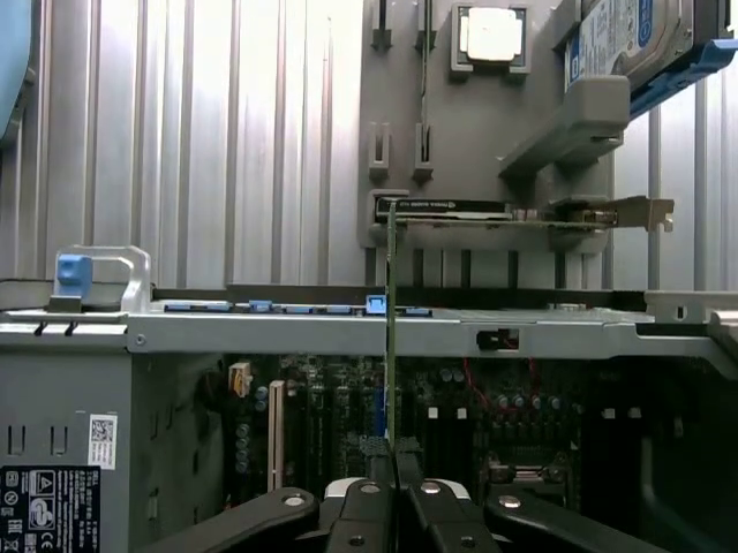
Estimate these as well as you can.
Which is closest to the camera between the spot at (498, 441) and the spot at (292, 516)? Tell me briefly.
That's the spot at (292, 516).

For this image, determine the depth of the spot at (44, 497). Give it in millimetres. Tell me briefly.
Roughly 213 millimeters.

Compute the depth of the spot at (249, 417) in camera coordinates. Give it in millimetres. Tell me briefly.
358 millimeters from the camera.

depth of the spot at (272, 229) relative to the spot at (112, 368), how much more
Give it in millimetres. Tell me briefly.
It's 165 millimeters deeper.

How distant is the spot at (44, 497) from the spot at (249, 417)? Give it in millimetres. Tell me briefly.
Estimated: 157 millimeters.

